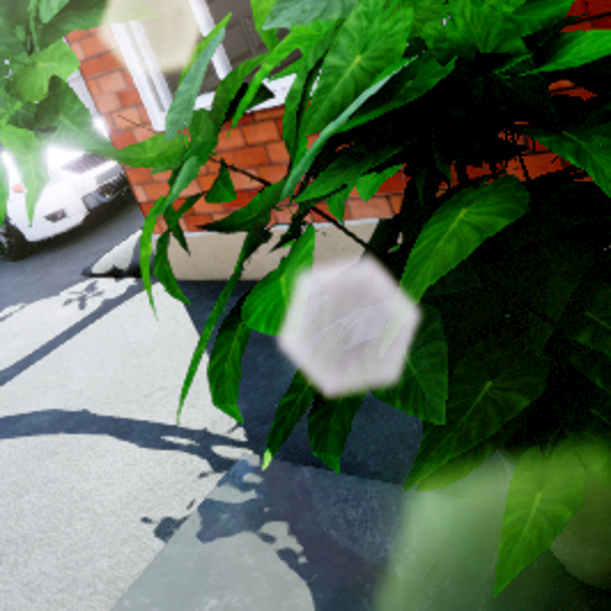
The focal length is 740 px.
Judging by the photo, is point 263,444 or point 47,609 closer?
point 47,609

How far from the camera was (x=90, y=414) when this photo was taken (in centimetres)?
380

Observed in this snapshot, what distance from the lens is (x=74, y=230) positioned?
719 cm

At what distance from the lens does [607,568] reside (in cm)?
160

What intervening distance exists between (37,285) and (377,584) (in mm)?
4622

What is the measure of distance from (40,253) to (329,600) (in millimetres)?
5533

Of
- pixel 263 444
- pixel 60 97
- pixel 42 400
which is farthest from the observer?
pixel 42 400

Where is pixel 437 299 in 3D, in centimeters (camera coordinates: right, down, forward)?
(22, -2, 133)

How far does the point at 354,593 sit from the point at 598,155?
1499 millimetres

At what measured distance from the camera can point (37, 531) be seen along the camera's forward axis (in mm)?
3108

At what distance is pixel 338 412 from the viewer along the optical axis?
52.5 inches

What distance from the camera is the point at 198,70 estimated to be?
112 centimetres

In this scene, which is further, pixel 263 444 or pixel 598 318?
pixel 263 444

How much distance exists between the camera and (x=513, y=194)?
1.11 metres

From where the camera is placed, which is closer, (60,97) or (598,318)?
(598,318)

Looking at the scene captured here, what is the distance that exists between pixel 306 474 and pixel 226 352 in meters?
1.39

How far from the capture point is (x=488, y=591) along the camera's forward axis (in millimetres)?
1767

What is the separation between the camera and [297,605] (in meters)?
2.18

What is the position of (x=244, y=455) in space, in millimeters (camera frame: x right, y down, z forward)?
(-234, 508, 2811)

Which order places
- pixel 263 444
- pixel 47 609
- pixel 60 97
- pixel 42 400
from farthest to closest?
pixel 42 400
pixel 263 444
pixel 47 609
pixel 60 97

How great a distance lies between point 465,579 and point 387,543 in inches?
18.3

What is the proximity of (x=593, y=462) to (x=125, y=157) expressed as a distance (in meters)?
0.94

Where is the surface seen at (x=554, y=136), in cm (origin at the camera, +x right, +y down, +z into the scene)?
(35, -25, 105)
